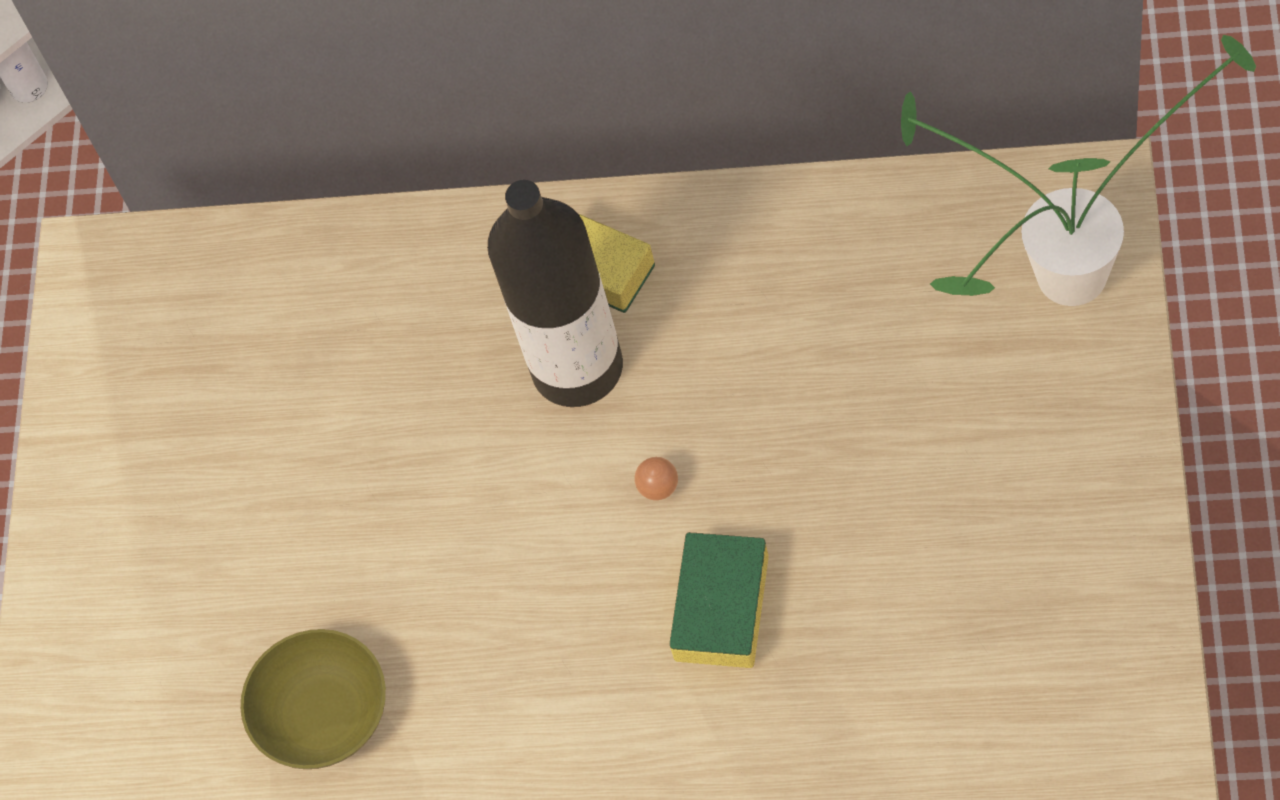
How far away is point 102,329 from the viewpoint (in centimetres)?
275.3

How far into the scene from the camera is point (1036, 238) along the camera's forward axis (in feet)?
8.441

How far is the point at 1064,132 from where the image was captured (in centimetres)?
303.2

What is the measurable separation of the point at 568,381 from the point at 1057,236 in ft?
1.519

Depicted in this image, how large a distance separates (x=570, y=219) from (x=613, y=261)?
22.8cm

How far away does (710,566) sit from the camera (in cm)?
251.7

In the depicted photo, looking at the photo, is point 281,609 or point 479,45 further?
point 479,45

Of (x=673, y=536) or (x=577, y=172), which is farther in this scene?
(x=577, y=172)

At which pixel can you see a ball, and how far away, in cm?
(656, 478), 256.2 cm

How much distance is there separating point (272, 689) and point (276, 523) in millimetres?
171

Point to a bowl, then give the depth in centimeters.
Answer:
(313, 699), 254.4 centimeters

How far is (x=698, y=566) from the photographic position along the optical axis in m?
2.519

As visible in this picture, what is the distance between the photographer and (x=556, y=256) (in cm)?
243.1

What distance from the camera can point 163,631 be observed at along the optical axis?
2.598 m

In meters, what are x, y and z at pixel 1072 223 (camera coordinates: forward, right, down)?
(2.555, 0.389, -0.159)

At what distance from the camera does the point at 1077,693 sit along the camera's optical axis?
8.066ft

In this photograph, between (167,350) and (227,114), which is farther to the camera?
(227,114)

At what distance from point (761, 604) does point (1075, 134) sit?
77.7 centimetres

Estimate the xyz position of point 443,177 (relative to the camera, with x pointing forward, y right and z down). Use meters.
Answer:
(3.105, -0.215, -0.243)
